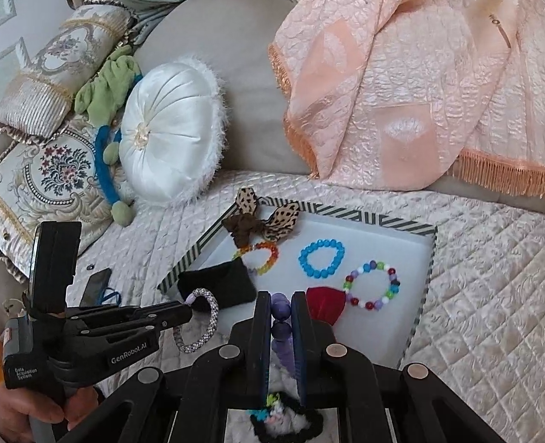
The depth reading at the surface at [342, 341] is 0.251 m.
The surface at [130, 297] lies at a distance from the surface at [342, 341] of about 0.352 m.
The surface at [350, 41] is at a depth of 0.333 m.
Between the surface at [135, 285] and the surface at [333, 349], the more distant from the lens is the surface at [135, 285].
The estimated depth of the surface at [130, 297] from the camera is 0.394 m.
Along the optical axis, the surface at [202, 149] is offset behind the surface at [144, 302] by 0.131 m.
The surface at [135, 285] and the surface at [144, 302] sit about 0.048 m from each other.
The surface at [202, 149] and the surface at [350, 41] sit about 0.354 m from each other.
